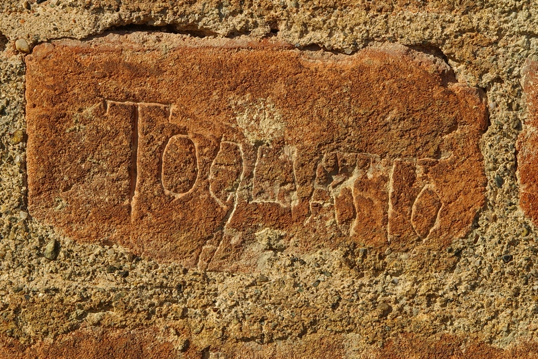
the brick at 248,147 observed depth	24 centimeters
